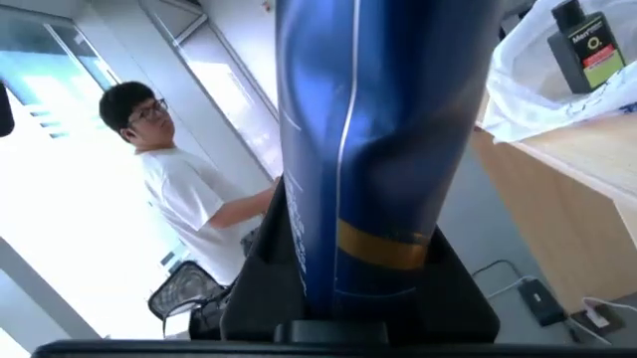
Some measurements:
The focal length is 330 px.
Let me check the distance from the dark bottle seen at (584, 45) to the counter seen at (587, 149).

19.5cm.

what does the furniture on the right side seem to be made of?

light wood or wood-look board

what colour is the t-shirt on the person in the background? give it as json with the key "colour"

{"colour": "white"}

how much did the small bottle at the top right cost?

i can't tell what it cost from the photo.

